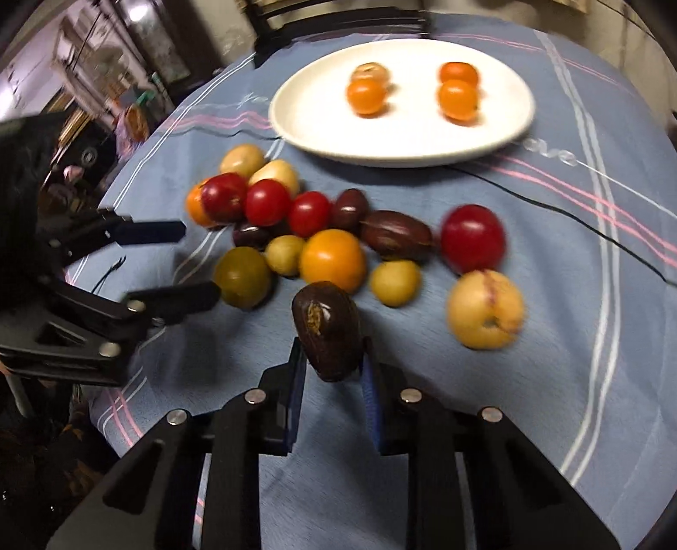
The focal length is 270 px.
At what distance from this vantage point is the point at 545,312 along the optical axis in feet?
0.388

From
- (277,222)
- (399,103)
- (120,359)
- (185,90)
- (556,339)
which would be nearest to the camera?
(120,359)

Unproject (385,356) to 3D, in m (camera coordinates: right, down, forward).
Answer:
(0.025, 0.043, 0.138)

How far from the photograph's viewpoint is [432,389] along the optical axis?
4.84 inches

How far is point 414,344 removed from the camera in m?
0.136

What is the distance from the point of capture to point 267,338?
159mm

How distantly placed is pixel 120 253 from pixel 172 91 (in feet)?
5.868

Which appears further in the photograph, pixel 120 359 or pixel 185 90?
pixel 185 90

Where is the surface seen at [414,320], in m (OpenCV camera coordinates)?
(0.042, 0.025, 0.141)

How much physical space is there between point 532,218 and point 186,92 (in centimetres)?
193.4

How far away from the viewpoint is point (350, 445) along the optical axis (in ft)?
0.394

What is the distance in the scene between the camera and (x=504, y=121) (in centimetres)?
16.9

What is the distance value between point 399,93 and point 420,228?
0.190m

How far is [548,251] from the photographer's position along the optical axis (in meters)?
0.130

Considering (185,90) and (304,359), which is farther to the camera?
(185,90)

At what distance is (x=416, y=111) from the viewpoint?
0.208 metres

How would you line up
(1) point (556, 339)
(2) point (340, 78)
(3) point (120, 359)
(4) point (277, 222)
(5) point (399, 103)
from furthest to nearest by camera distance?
(2) point (340, 78) → (5) point (399, 103) → (4) point (277, 222) → (1) point (556, 339) → (3) point (120, 359)

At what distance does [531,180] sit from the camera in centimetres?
15.2

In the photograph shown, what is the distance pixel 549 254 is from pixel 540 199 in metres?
0.044

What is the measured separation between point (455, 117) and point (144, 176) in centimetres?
43.4

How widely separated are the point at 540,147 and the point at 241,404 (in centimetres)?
26.5

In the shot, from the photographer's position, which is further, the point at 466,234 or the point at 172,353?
the point at 172,353

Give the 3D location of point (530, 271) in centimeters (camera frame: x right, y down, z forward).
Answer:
(11.4, -0.2, 13.0)
